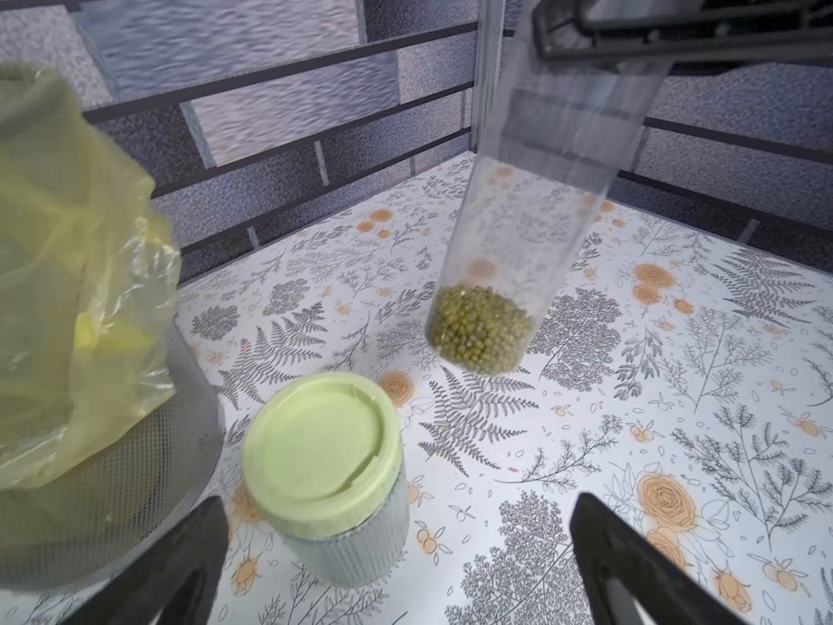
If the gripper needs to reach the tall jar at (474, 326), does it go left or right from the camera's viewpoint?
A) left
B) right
B)

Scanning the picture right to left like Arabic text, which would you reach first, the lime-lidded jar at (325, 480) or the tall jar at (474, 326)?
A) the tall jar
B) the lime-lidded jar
A)

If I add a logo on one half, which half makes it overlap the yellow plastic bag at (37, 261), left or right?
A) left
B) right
A)

